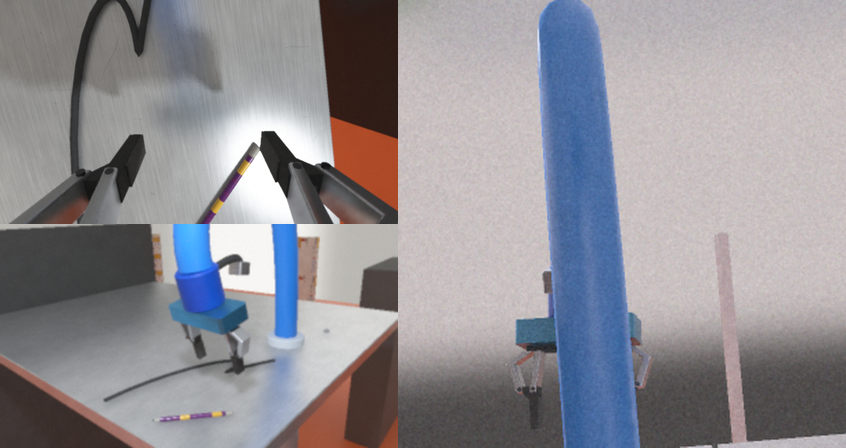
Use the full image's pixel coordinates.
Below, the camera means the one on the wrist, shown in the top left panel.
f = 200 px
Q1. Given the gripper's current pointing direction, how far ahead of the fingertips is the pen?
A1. 3.7 centimetres

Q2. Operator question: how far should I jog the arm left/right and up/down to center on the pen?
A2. 2.9 centimetres right / 8.1 centimetres down

